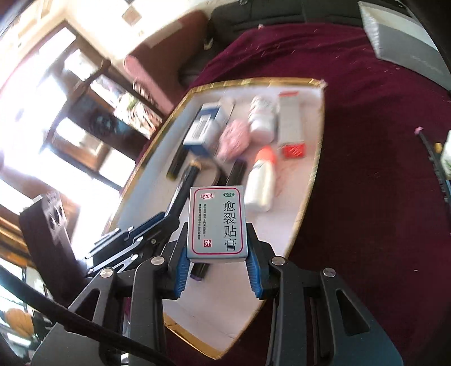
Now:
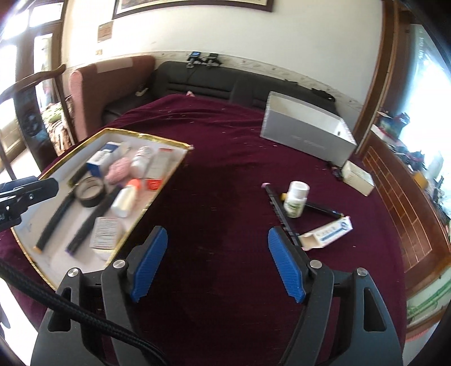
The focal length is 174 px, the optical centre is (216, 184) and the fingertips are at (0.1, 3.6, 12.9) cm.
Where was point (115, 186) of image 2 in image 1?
[235, 163]
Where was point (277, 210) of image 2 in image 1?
[438, 171]
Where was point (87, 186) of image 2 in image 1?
[196, 172]
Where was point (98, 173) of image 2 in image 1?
[205, 152]
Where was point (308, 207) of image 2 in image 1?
out of view
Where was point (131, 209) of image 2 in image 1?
[273, 195]
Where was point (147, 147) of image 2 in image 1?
[261, 97]
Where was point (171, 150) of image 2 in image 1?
[295, 93]
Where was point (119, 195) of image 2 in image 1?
[251, 182]
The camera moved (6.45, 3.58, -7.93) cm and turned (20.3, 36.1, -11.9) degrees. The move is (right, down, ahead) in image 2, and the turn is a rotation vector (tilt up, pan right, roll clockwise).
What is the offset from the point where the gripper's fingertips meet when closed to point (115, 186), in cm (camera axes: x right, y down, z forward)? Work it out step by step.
In image 1: (235, 163)
Lens distortion: large, but it has little effect on this depth
With the camera's turn undone = (235, 163) rotated by (-20.3, -36.1, 11.9) degrees = (112, 221)
Parallax in y = 221 − 186 = 35 px
Pixels from centre = 221 − 184 = 37 px
Depth = (focal length × move down − pixels from centre × move ahead) ÷ parallax = (174 × 3.58 − 37 × (-7.93)) ÷ 35 = (622.92 − (-293.41)) ÷ 35 = 916.33 ÷ 35 = 26.2 cm
Right of the camera ≈ -17.2 cm
Down from the camera ≈ 0.3 cm
Offset = (right, down, depth) − fingertips = (-17.2, 0.3, 26.2) − (0.1, 3.6, 12.9) = (-17.3, -3.3, 13.3) cm
Is that point where the fingertips would close? no
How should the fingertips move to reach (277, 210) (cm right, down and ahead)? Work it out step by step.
In image 1: (438, 171)
Lens distortion: large, but it has little effect on this depth
With the camera's turn undone = (438, 171) rotated by (-20.3, -36.1, 11.9) degrees = (264, 251)
Parallax in y = 251 − 210 = 41 px
Pixels from centre = 251 − 184 = 67 px
Depth = (focal length × move down − pixels from centre × move ahead) ÷ parallax = (174 × 3.58 − 67 × (-7.93)) ÷ 41 = (622.92 − (-531.31)) ÷ 41 = 1154.23 ÷ 41 = 28.2 cm
Right of the camera ≈ 10.5 cm
Down from the camera ≈ 4.3 cm
Offset = (right, down, depth) − fingertips = (10.5, 4.3, 28.2) − (0.1, 3.6, 12.9) = (10.4, 0.7, 15.3) cm
Is that point where the fingertips would close? no
